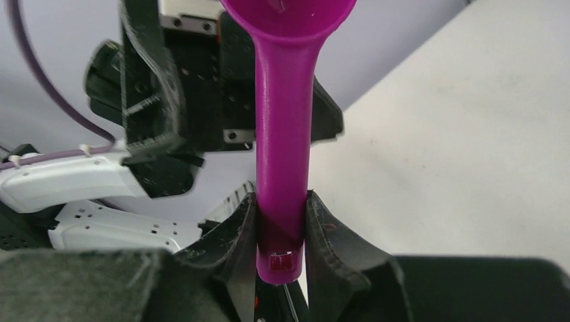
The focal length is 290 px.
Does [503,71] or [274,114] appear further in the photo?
[503,71]

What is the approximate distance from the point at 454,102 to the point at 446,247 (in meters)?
0.276

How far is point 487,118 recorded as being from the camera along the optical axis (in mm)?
442

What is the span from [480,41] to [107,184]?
0.692 metres

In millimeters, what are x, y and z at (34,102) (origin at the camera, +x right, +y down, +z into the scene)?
(-523, -127, 598)

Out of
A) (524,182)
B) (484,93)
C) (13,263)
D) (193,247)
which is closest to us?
(13,263)

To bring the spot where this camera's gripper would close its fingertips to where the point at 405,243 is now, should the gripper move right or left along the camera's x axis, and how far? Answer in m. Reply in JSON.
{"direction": "right", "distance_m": 0.165}

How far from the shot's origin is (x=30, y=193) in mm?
334

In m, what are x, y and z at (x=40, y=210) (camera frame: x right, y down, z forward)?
(-0.308, 0.060, 0.361)

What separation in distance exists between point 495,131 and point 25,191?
61.8cm

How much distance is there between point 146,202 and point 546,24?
36.10 inches

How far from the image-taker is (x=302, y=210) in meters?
0.125

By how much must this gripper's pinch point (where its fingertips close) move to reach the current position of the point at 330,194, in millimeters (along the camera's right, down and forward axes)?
(86, 40, 402)

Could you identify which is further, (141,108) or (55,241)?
(55,241)

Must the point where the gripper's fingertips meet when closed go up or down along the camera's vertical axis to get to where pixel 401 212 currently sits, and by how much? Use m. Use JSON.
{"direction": "down", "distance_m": 0.055}

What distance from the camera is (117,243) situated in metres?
0.399

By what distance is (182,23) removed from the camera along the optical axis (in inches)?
6.85

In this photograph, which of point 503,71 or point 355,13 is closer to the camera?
point 503,71

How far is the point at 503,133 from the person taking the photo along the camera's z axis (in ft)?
1.344

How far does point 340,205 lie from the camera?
1.692ft

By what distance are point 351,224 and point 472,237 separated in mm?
174

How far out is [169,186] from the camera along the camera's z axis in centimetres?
32.1

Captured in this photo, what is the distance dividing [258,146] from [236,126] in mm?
90

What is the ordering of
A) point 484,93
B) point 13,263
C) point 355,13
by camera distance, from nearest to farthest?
point 13,263 < point 484,93 < point 355,13

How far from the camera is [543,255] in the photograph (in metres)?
0.295

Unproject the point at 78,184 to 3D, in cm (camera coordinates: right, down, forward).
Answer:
(-23.6, 2.4, 32.9)

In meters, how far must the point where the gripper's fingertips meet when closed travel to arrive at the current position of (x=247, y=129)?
0.076
